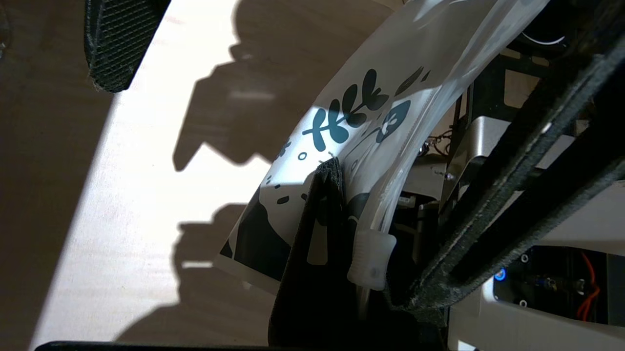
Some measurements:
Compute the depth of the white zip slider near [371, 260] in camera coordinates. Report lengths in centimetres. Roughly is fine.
7 centimetres
